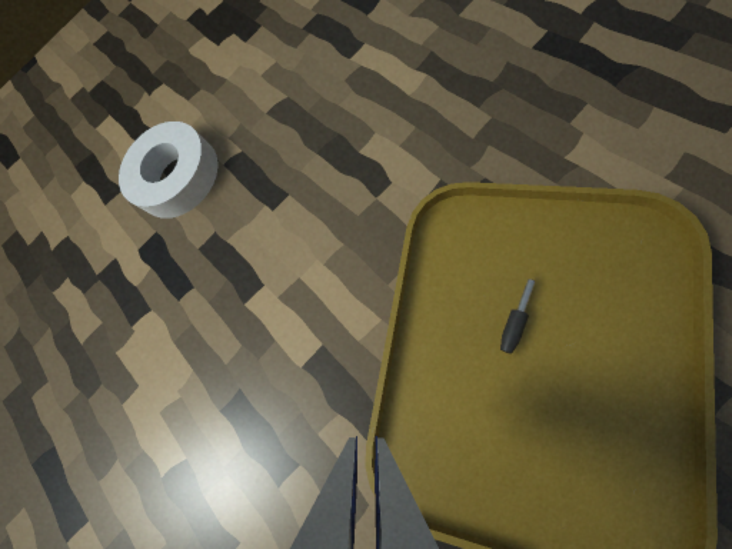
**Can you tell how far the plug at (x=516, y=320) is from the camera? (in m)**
0.192 m

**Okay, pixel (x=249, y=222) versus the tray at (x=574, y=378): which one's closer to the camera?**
the tray at (x=574, y=378)

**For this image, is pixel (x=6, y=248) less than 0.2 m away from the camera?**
no

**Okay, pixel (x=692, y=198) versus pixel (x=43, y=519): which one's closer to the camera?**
pixel (x=692, y=198)

